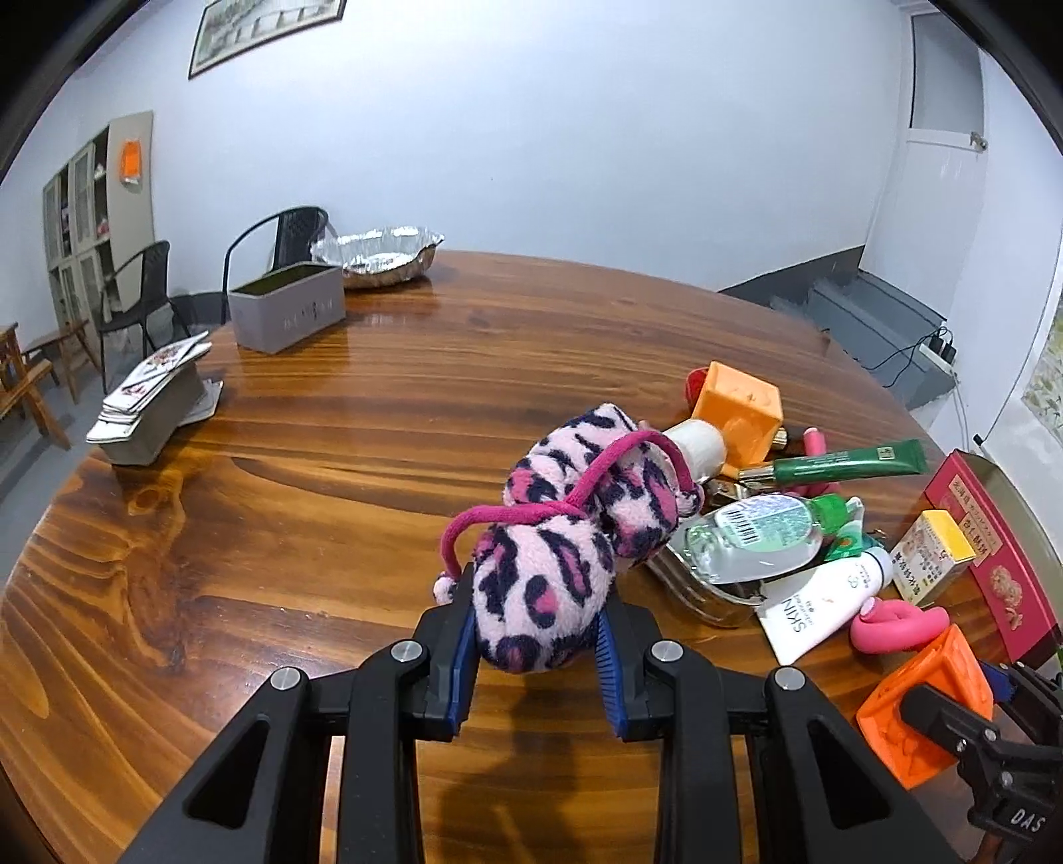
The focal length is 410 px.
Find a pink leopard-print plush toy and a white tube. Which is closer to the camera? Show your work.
Pink leopard-print plush toy: at (603, 490), depth ≈ 11.5 cm
White tube: at (810, 604), depth ≈ 16.7 cm
Compare the depths: 11.5 < 16.7
Closer to the camera: pink leopard-print plush toy
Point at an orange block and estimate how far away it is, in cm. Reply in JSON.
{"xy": [743, 406], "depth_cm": 22.7}
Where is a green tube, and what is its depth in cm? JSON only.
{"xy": [810, 466], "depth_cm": 20.4}
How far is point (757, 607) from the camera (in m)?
0.173
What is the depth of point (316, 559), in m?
0.169
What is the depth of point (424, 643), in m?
0.083
